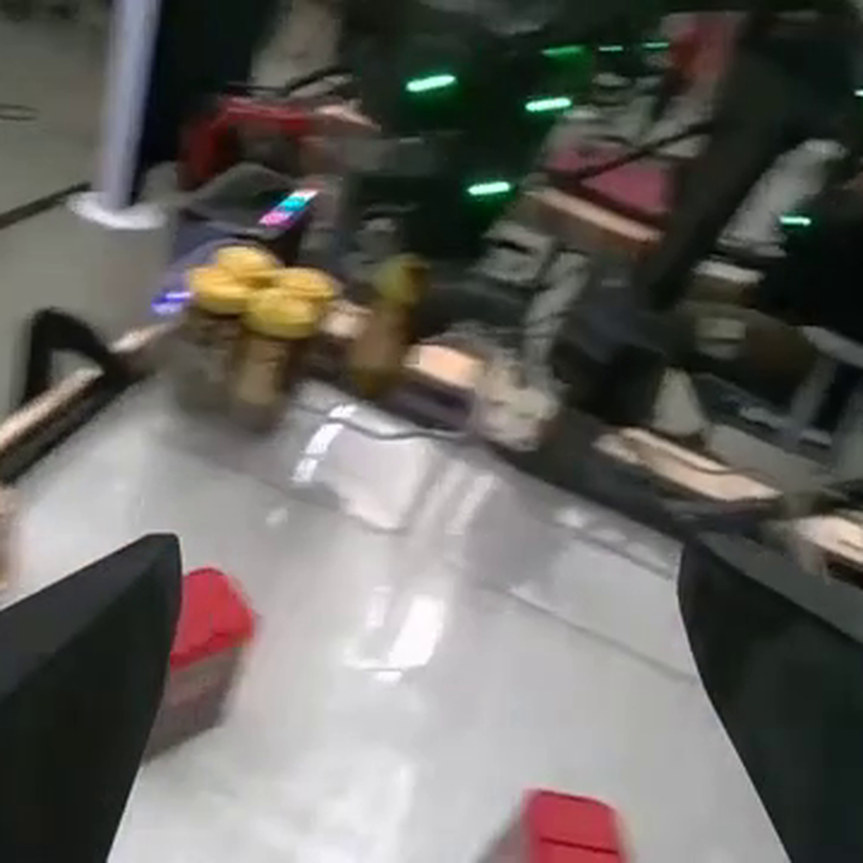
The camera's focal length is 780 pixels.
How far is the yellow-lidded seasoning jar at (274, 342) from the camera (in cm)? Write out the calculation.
Real size: about 10.7 cm
Endpoints: (246, 423), (291, 296)
Size in pixels = sqrt((291 - 246)^2 + (423 - 296)^2) = 135 px
Distance from the camera = focal length * real size / size in pixels = 780 * 10.7 / 135 = 61.8 cm
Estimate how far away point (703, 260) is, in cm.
60.2
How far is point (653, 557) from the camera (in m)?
0.668
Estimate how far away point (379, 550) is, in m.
0.572
